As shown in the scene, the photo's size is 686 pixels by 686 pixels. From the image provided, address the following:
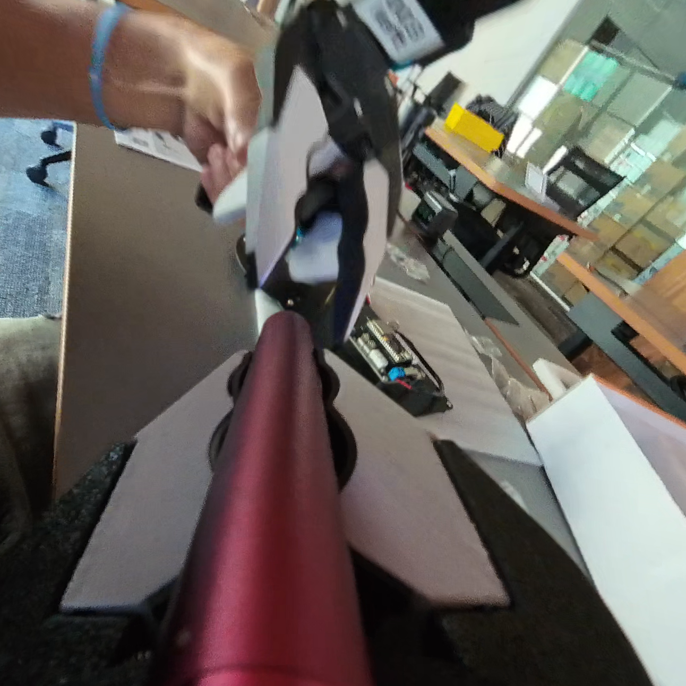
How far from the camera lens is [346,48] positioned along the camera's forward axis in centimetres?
23.2

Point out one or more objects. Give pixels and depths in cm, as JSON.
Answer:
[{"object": "white box", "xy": [662, 579], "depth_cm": 32.6}, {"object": "white foam sheet", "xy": [458, 386], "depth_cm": 49.5}, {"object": "open black tool case", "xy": [397, 369], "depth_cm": 38.0}, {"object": "dark red pen-shaped power screwdriver", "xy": [276, 579], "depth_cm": 4.7}]

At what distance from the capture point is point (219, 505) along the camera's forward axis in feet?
0.193

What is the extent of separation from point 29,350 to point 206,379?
37.4 centimetres

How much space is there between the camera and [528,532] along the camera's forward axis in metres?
0.074

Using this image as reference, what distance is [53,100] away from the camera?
0.940ft

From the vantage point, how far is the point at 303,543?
0.174 feet

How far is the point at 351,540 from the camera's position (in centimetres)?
6.8

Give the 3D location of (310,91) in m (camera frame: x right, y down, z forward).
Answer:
(-0.018, -0.109, 0.208)

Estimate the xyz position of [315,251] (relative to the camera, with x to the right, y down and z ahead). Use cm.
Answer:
(-1.9, -4.8, 24.8)

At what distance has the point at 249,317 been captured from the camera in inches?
15.48

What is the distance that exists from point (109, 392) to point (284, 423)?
0.221 meters

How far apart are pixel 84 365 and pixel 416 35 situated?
259mm

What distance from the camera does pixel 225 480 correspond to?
0.064m

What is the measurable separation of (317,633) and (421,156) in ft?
7.750
